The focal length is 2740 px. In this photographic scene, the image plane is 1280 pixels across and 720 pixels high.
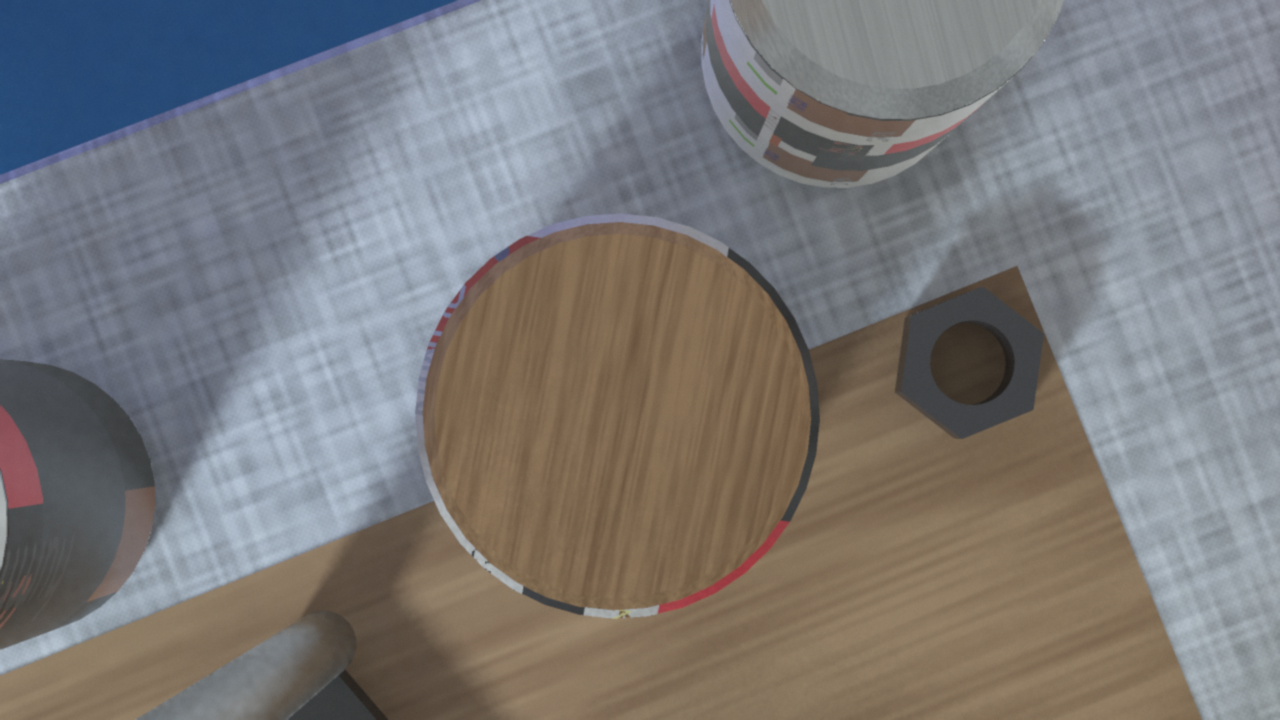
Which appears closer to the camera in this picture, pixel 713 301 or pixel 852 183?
pixel 713 301

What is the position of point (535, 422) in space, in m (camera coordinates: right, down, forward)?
(-0.016, 0.010, 0.421)

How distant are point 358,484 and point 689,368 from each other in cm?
13.5

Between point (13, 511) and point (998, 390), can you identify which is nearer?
point (13, 511)

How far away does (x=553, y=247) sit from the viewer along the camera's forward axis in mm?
422

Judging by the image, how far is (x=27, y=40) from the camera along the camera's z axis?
129.1 cm

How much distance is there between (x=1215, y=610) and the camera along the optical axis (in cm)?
53.9

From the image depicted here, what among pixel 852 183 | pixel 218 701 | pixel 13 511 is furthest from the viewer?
pixel 852 183

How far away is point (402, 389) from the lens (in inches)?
21.23

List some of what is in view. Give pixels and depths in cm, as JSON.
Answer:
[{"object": "jar", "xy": [617, 416], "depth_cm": 42.1}]

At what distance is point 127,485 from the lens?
19.91 inches

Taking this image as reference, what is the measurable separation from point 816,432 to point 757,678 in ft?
0.360

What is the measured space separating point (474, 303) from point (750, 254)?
0.128 metres

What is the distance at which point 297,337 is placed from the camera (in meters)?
0.540

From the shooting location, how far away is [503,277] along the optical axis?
1.383ft

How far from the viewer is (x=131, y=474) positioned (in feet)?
1.679

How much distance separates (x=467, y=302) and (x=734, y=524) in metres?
0.053

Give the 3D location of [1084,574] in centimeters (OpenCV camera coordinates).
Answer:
(8.7, 4.2, 53.8)
